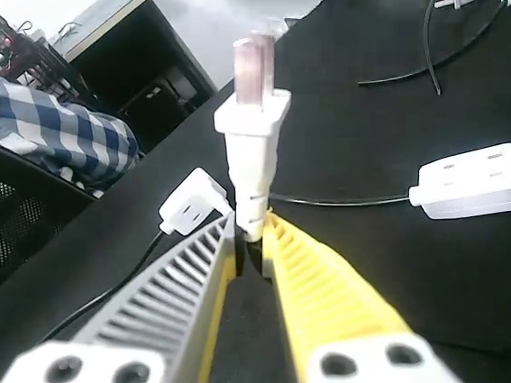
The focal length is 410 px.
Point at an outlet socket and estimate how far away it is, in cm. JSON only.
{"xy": [193, 206], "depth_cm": 31.2}
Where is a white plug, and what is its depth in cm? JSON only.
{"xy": [251, 145], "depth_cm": 10.6}
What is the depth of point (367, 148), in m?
0.30
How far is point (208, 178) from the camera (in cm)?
31.7
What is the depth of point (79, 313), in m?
0.33
